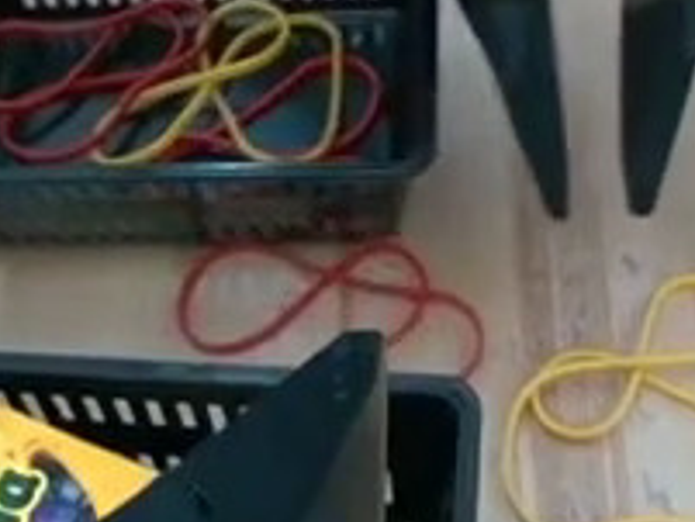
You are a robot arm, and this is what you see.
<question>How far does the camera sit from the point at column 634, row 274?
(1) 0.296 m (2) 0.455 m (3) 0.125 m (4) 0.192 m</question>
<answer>(1)</answer>
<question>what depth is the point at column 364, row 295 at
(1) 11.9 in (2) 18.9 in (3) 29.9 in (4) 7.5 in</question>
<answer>(1)</answer>
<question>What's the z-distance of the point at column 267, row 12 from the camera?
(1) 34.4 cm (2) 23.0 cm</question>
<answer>(1)</answer>
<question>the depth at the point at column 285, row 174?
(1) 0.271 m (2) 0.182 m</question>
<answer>(1)</answer>
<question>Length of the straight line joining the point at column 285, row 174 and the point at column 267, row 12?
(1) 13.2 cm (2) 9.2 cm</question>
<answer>(2)</answer>
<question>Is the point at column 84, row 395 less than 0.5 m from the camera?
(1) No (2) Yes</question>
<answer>(2)</answer>
